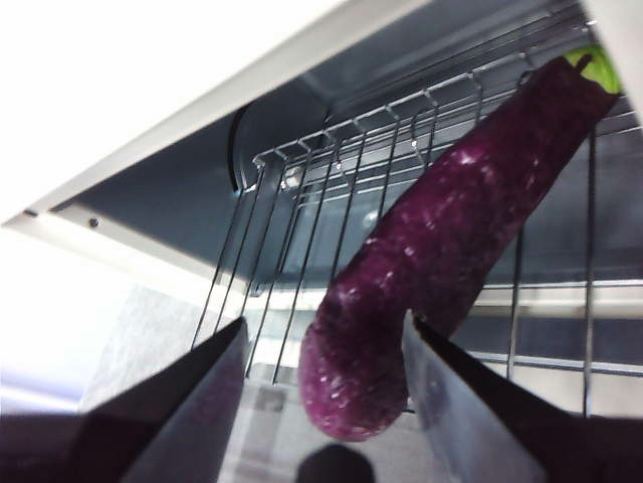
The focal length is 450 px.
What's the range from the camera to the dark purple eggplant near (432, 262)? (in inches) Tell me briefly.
The dark purple eggplant near (432, 262) is at a depth of 5.4 in.
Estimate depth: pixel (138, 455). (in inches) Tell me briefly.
Seen from the camera, pixel (138, 455) lies at a depth of 2.7 in.
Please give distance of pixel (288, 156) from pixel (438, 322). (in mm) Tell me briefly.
A string stretched from pixel (288, 156) to pixel (438, 322) would measure 259 mm.
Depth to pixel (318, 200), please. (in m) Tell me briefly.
The z-distance from the camera to pixel (318, 200) is 0.360 m.
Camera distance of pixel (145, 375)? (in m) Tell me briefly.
The range from the camera to pixel (145, 375) is 0.484 m.
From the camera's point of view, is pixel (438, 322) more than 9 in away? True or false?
False.
